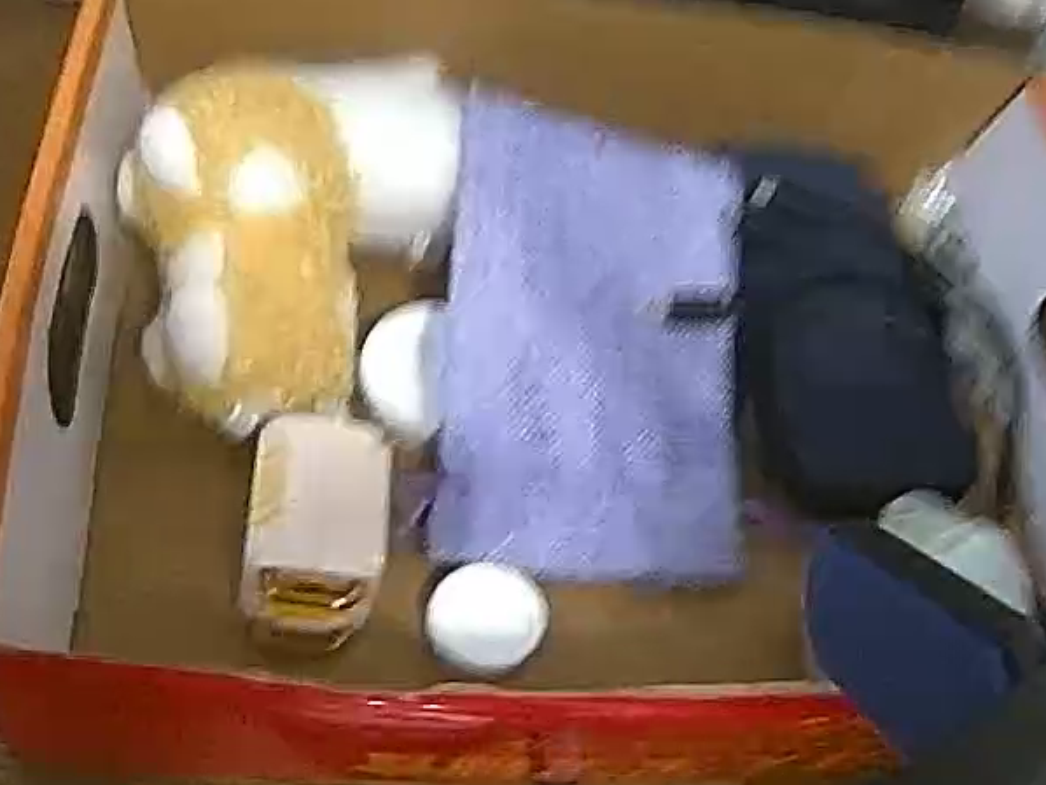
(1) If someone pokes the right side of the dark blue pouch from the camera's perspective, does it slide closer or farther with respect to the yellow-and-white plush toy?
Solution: closer
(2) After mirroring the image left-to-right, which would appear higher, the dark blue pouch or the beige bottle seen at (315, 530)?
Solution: the dark blue pouch
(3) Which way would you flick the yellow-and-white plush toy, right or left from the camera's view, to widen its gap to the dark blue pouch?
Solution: left
